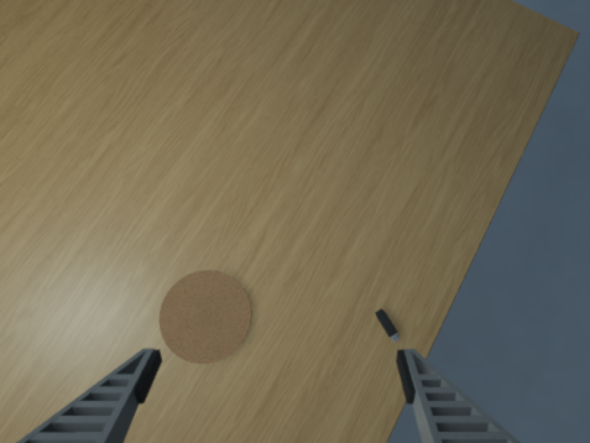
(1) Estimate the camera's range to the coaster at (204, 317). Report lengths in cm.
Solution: 42.8 centimeters
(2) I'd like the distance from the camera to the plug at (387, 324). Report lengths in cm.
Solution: 42.1 centimeters
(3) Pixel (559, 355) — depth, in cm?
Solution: 122.7 centimeters
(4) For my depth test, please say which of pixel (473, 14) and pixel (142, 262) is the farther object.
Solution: pixel (473, 14)
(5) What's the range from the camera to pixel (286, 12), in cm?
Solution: 53.0 centimeters
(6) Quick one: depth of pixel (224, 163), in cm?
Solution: 47.6 centimeters
